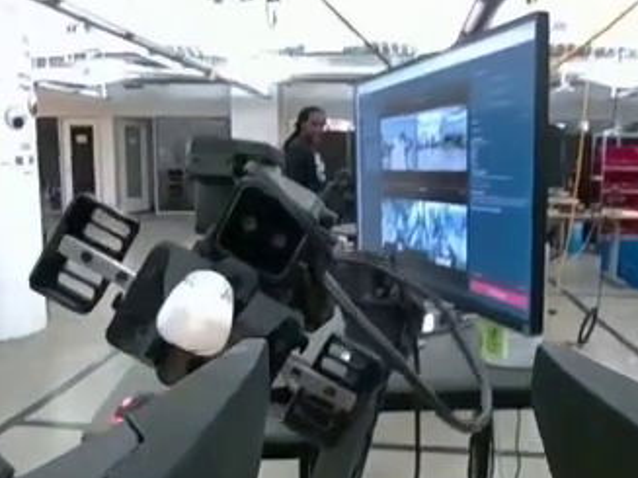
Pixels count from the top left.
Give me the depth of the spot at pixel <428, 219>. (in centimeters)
110.8 centimeters.
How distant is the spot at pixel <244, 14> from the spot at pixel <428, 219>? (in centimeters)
437.8 centimeters.
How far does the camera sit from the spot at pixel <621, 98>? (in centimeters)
561.3 centimeters.
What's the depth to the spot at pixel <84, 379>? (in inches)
144.6 inches.
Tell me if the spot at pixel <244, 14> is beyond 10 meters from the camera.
No.
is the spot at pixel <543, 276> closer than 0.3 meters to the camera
No.
